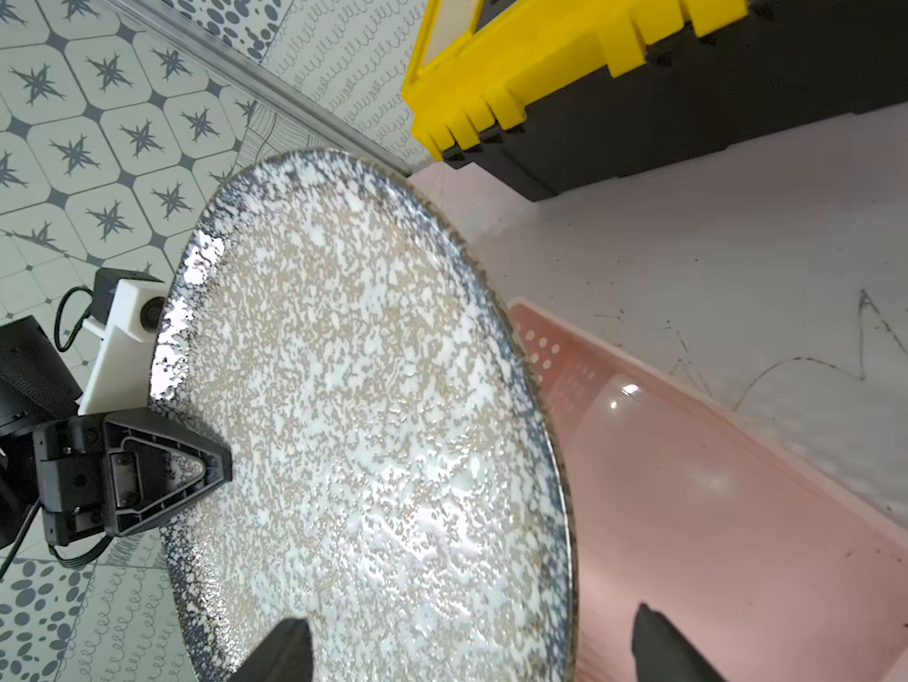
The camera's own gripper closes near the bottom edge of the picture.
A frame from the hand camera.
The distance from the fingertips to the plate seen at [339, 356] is 0.12 meters.
